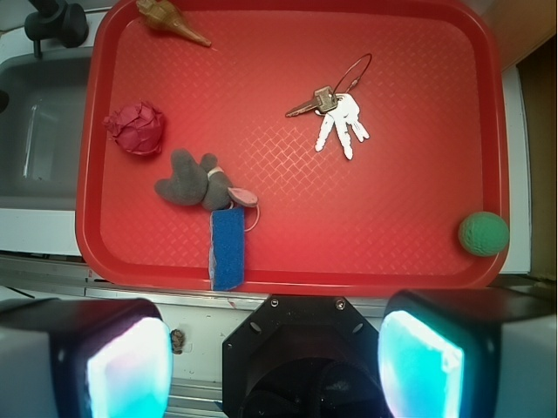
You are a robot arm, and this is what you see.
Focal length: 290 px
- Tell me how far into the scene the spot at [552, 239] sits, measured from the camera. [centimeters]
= 23.3
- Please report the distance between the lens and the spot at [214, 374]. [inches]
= 10.0
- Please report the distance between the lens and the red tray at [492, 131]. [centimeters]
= 25.1
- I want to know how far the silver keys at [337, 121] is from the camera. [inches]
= 10.2
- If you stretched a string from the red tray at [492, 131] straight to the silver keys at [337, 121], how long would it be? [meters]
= 0.145
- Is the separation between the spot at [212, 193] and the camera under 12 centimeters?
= Nope
